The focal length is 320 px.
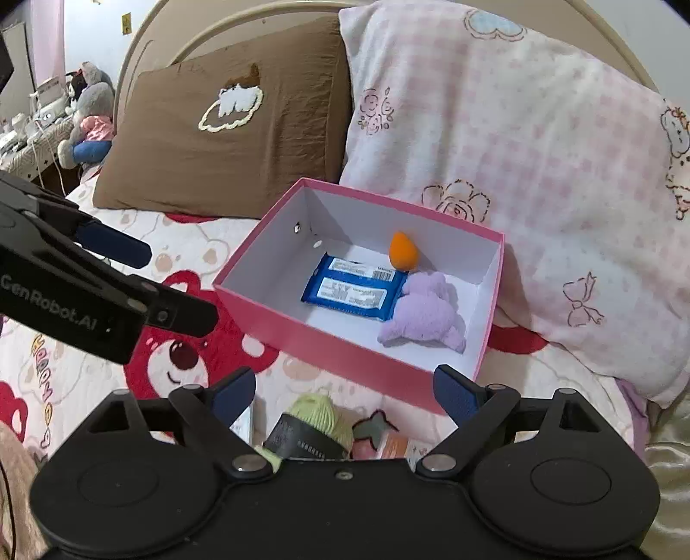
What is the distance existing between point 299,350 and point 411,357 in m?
0.14

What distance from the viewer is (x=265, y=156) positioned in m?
0.45

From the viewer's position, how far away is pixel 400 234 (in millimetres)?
421

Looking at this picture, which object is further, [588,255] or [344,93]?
[344,93]

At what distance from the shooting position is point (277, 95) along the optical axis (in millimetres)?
411

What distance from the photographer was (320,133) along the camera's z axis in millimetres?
436

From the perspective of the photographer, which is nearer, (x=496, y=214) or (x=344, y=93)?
(x=496, y=214)

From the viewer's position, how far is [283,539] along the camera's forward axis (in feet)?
0.12

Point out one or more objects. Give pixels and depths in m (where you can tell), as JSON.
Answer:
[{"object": "orange egg-shaped sponge", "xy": [403, 250], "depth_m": 0.414}, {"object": "pink box", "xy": [324, 349], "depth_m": 0.322}, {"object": "blue packet", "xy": [354, 293], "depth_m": 0.416}, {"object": "purple plush", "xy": [426, 310], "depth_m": 0.378}, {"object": "stuffed toy", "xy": [86, 125]}, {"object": "green yarn ball", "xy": [314, 409], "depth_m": 0.290}]

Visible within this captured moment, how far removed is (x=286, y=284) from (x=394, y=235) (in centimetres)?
16.6

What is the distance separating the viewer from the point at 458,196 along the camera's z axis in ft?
1.25

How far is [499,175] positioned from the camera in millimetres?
340

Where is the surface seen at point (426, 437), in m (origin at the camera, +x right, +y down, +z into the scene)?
(0.093, 0.155, 0.325)

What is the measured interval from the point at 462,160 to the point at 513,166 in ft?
0.21

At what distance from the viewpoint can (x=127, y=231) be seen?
0.55 m

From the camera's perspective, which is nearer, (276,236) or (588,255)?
(588,255)

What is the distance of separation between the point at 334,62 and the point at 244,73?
0.16 metres

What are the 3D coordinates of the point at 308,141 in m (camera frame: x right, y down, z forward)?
(-0.052, -0.234, 0.439)
